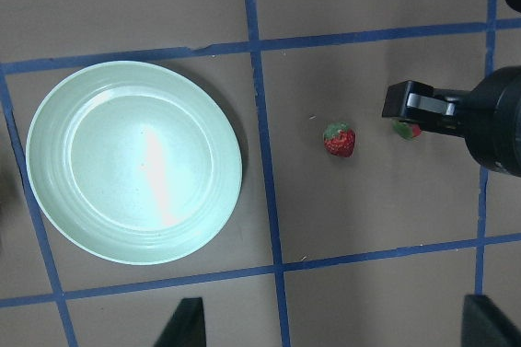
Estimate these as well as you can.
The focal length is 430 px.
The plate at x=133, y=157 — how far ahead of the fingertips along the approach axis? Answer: 27.3 cm
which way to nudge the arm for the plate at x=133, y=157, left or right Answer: left
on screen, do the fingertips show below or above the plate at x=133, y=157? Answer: below
